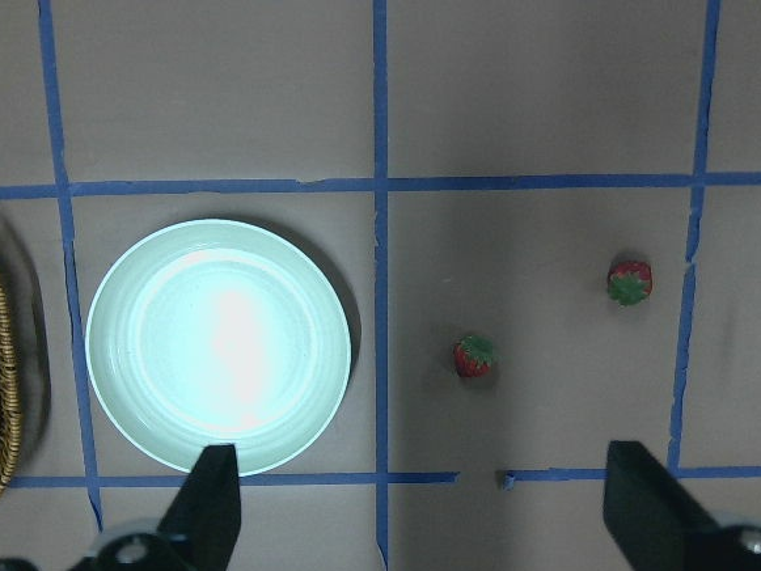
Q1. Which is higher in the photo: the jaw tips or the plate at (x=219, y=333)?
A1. The plate at (x=219, y=333)

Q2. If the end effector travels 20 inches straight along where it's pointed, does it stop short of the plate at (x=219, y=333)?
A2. No

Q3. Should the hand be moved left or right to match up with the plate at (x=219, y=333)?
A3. Left

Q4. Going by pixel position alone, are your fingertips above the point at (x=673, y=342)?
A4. No

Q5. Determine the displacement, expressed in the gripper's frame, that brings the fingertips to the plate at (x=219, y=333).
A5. Left: 5.5 inches, then down: 1.7 inches, then forward: 12.1 inches

